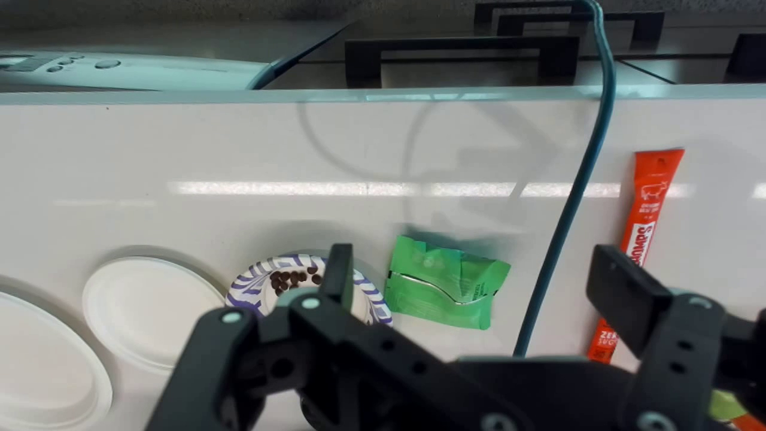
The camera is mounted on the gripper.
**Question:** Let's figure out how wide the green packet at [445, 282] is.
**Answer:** roughly 92 millimeters

